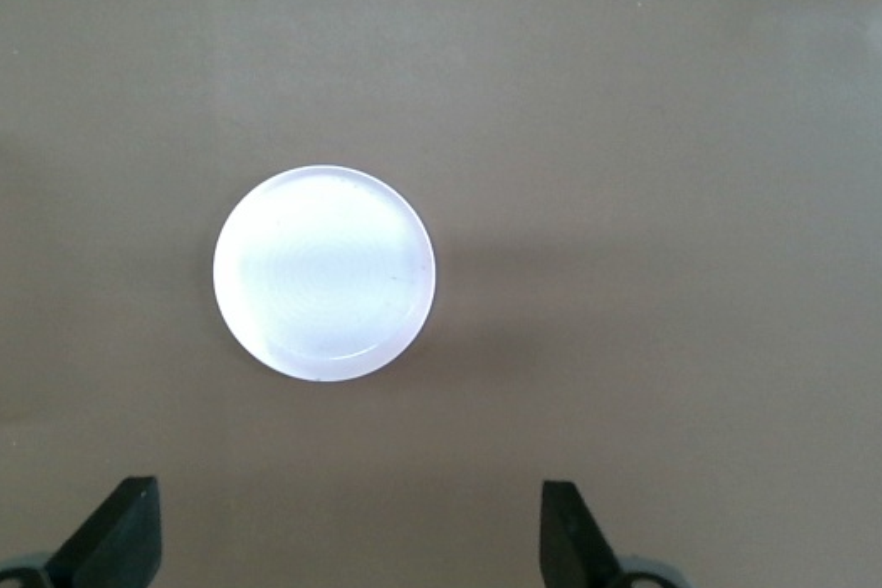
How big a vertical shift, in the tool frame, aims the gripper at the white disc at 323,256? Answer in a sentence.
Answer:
Viewed through the wrist-mounted camera, the white disc at 323,256 is displaced vertically from the gripper's boresight by 17 millimetres up.
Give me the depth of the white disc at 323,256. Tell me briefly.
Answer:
The white disc at 323,256 sits 556 millimetres from the camera.
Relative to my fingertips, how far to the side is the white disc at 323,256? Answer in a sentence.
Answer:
The lateral move that lines the hand up with the white disc at 323,256 is 51 millimetres left.
